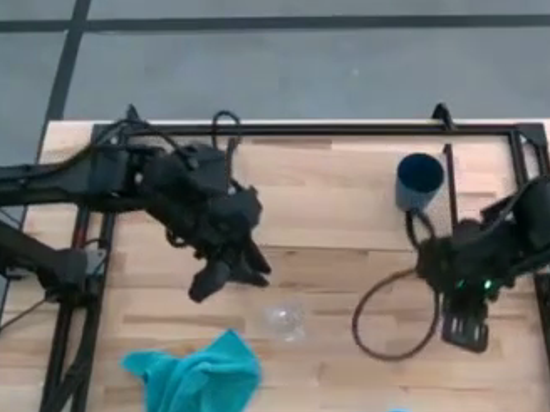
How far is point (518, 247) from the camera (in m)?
0.562
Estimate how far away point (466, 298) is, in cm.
68.7
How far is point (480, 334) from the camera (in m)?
0.642
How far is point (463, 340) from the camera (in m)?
0.637
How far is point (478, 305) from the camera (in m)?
0.679
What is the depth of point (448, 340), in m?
0.644
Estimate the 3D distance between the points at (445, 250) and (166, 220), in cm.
33.5
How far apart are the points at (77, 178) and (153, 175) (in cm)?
8.4
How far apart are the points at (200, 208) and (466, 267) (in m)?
0.326
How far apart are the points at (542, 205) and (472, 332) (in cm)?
18.8
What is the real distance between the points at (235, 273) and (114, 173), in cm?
20.7
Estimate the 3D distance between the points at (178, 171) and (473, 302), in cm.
39.5
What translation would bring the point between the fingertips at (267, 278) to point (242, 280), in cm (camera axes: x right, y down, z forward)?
-3.2, -0.1, -2.4
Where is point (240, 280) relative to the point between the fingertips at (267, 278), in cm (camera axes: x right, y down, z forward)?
-3.4, -0.1, -2.5
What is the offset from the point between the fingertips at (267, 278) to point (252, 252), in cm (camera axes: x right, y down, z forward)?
-2.0, -3.8, -0.9
